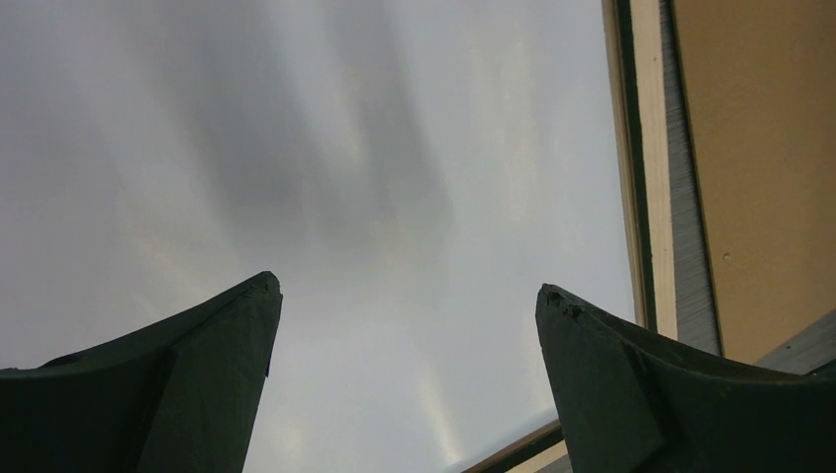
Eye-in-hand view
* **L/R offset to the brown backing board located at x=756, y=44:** right: 18.9 cm
